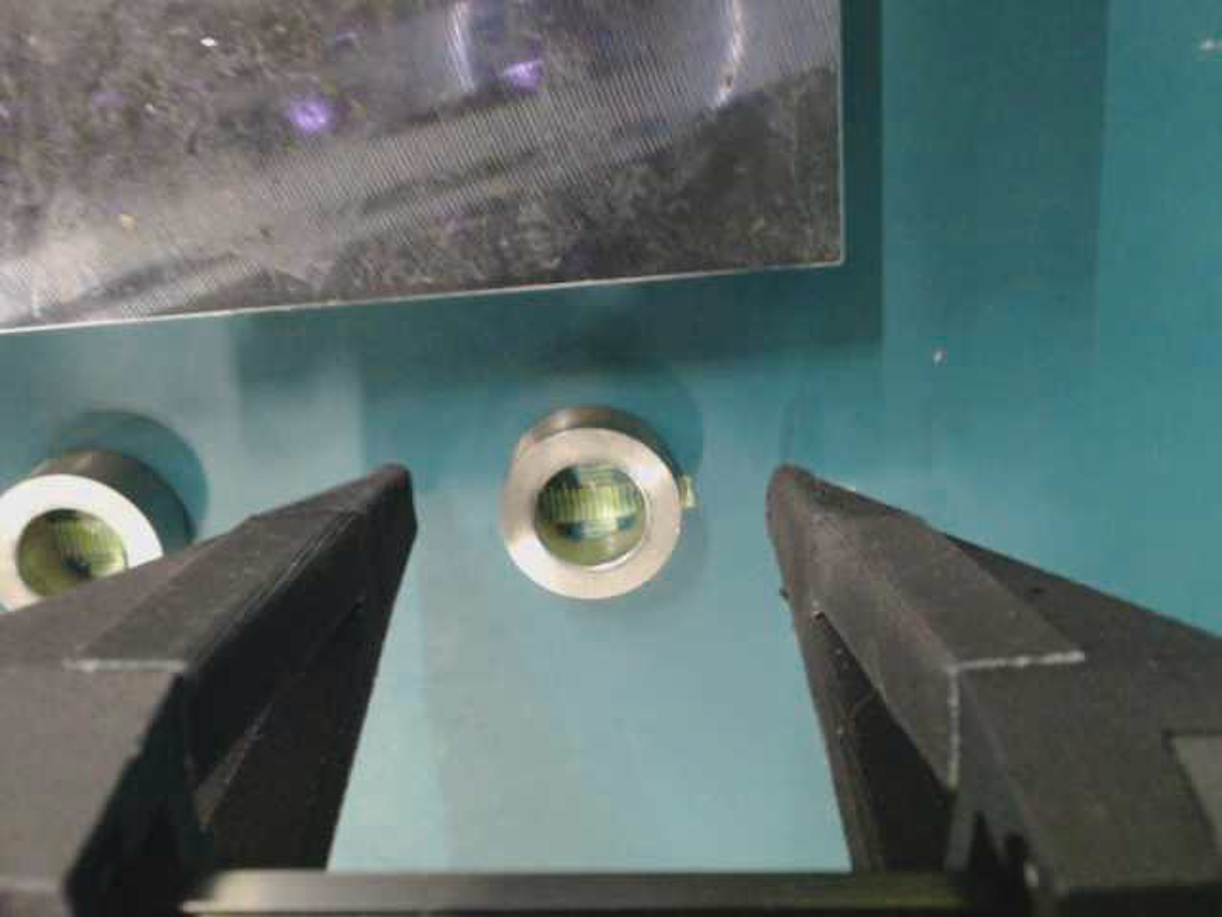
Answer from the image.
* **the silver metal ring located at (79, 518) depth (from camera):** 0.17 m.
